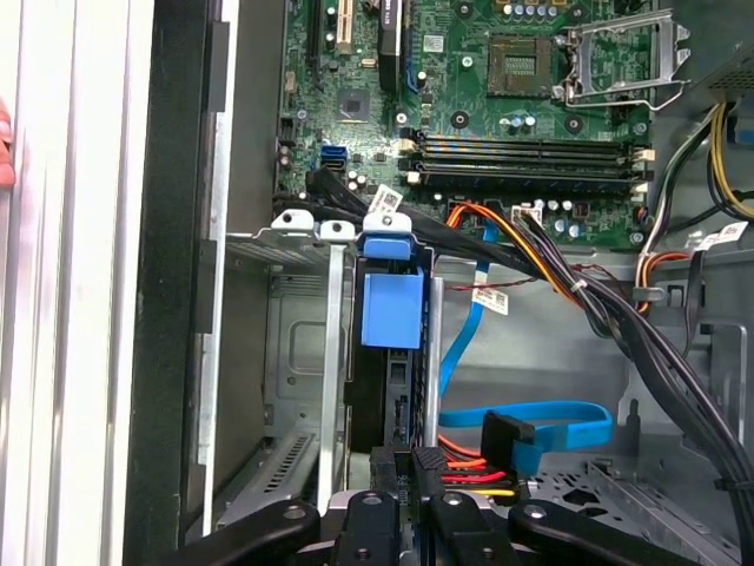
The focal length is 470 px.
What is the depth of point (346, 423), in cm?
17.4
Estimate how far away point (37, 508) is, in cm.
33.2
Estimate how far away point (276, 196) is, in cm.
30.5
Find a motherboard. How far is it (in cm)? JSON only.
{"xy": [430, 99], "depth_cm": 31.2}
